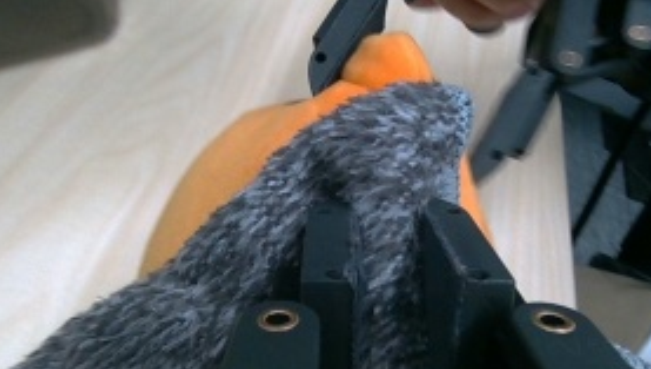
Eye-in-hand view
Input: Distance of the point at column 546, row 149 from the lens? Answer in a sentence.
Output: The z-distance from the camera to the point at column 546, row 149 is 12.7 inches.
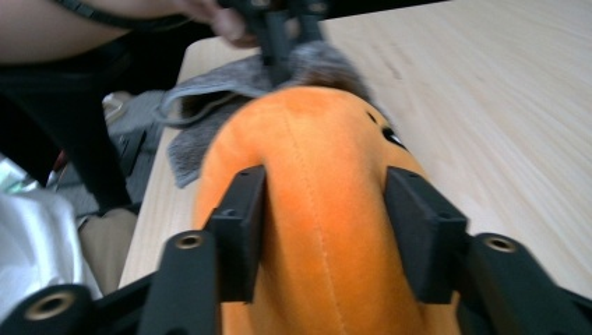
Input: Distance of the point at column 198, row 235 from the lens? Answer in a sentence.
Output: The z-distance from the camera to the point at column 198, row 235 is 2.7 inches.
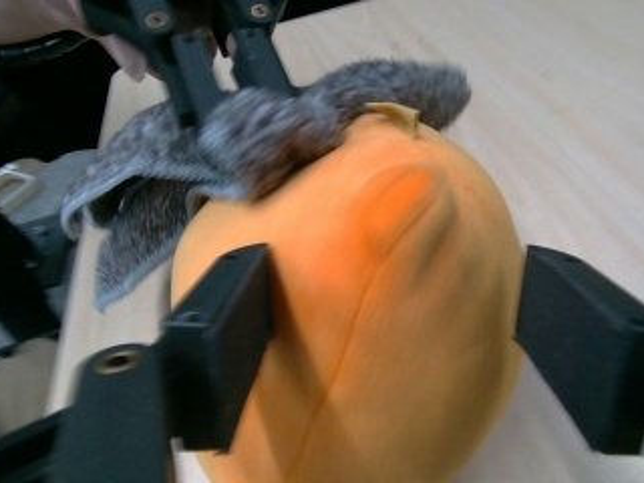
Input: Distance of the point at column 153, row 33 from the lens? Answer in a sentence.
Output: The z-distance from the camera to the point at column 153, row 33 is 5.7 inches.
